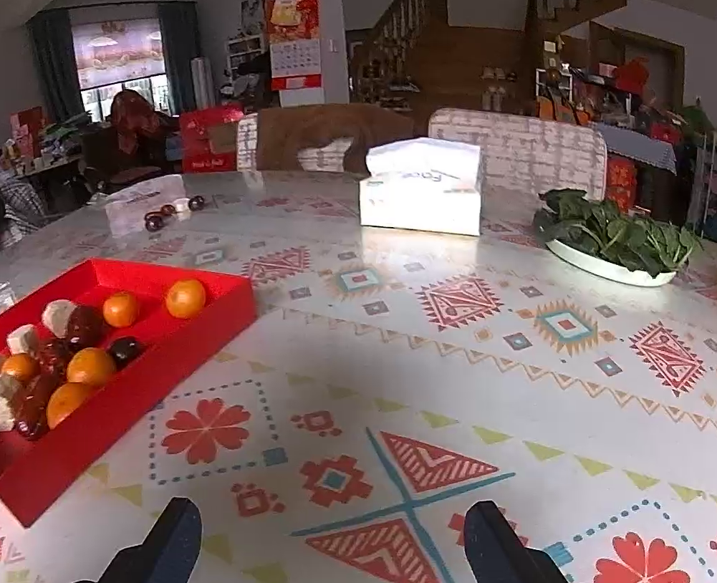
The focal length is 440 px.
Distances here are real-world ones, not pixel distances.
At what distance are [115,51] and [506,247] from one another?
6.596 meters

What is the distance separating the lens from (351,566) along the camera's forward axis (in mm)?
155

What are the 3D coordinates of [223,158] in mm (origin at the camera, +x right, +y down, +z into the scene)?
(-868, -920, 2765)

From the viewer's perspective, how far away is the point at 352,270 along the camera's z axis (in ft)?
1.358

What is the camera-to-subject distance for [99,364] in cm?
24.5

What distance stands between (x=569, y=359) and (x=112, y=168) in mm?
3771

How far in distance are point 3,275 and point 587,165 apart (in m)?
1.128

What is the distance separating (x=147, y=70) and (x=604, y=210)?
681.2 cm

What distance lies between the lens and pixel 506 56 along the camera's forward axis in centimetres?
345.0

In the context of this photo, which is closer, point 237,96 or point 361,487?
point 361,487

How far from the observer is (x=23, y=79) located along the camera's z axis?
145.38 inches

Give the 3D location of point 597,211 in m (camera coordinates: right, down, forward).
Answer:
(0.251, -0.096, 0.415)

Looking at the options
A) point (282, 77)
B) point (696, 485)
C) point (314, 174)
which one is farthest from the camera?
point (282, 77)

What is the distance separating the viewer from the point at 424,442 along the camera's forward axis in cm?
21.9

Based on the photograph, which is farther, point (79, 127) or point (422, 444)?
point (79, 127)

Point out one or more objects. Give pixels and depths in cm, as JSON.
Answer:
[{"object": "white tissue box", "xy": [424, 192], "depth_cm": 48.3}]

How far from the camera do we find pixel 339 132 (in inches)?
39.95

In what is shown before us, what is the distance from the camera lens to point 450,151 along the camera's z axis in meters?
0.490
